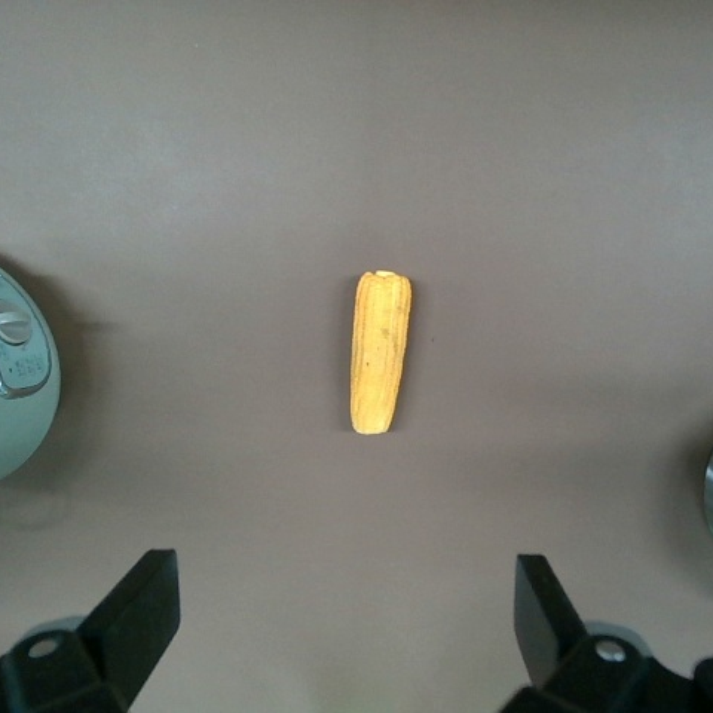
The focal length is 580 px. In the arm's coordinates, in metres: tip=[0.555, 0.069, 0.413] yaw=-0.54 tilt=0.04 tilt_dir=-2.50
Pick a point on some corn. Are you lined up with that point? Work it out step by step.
Corn: pixel (382, 352)
Where the gripper would land: (380, 360)
Gap right in the image ≈ 0.002 m
Gap up in the image ≈ 0.008 m
Image right, in the arm's axes = (cos(yaw), sin(yaw)) = (cos(-0.54), sin(-0.54)) = (0.858, -0.514)
Image up, in the arm's axes = (-sin(yaw), cos(yaw)) = (0.514, 0.858)
Move = gap right × image right + gap up × image up = 0.002 × (0.858, -0.514) + 0.008 × (0.514, 0.858) = (0.006, 0.006) m
New position = tip + move = (0.555, 0.069) + (0.006, 0.006) = (0.561, 0.075) m
Distance to move = √(0.006² + 0.006²) = 0.008 m
Lined up (within 0.02 m)? 0.008 < 0.02, so yes
